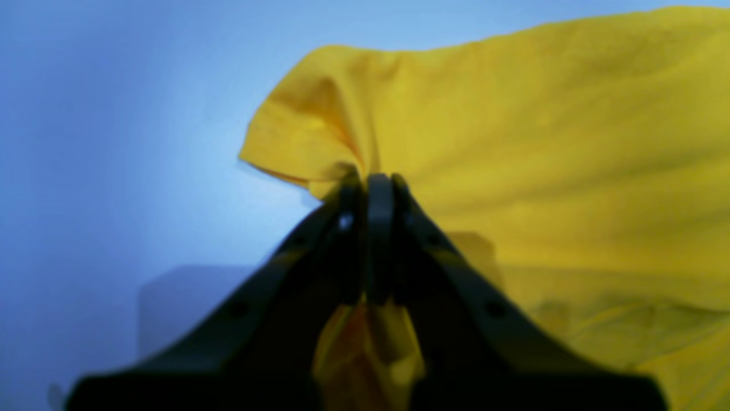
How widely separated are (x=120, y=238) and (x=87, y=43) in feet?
0.266

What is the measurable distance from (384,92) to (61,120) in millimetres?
132

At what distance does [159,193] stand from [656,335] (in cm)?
20.5

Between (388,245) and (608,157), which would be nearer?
(388,245)

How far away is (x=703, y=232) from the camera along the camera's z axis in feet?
0.445

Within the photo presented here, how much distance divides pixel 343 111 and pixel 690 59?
0.540 feet

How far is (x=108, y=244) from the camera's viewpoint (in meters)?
0.125

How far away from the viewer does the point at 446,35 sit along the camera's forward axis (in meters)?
0.133

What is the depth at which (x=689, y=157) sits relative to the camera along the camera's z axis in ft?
0.453

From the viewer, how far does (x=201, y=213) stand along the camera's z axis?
12.6 cm

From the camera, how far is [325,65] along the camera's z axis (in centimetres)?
12.4

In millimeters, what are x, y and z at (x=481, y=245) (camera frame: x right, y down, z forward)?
(43, 14, 121)

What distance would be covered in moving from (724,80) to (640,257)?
0.094 m

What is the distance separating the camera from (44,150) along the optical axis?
0.406 ft

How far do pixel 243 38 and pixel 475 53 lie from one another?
0.322ft

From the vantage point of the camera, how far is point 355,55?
12.8cm

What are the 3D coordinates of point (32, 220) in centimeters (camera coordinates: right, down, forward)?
(-13.8, 0.5, 12.3)

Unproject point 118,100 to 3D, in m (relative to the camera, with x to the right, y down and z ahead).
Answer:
(-0.103, -0.044, 0.125)

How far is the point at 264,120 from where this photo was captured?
12.7 cm
